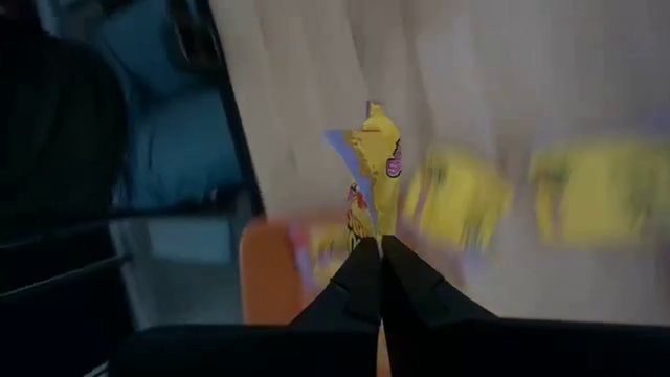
The physical width of the yellow candy packet near (456, 204) comes out to 7.4 cm.
In this image, the depth of the crinkly yellow packet near (366, 146) is roughly 12.0 cm.
In this image, the depth of the yellow candy packet near (456, 204) is roughly 26.8 cm.
